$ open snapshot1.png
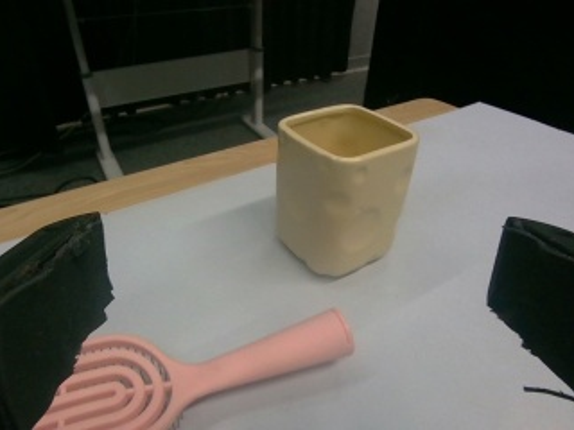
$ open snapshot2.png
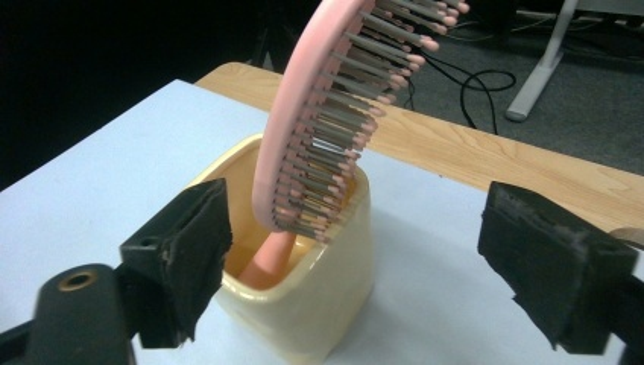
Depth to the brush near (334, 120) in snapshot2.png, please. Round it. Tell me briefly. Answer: Roughly 0.11 m.
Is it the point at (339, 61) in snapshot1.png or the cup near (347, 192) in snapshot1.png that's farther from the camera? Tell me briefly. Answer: The point at (339, 61) in snapshot1.png is deeper.
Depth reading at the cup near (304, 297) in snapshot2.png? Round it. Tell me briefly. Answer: Looks like 0.14 m.
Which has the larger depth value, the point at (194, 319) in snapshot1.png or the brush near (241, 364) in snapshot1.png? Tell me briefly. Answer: Probably the point at (194, 319) in snapshot1.png.
